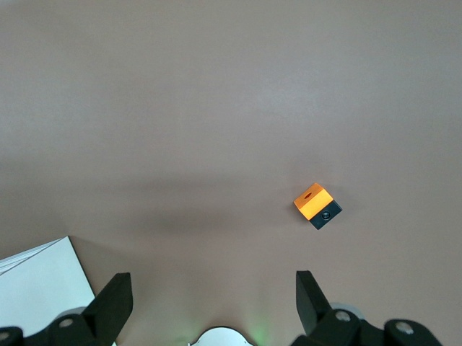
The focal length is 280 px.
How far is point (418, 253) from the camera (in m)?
0.691
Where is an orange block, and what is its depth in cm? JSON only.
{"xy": [315, 198], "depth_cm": 61.1}
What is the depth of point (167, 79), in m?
0.655
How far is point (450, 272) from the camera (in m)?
0.695
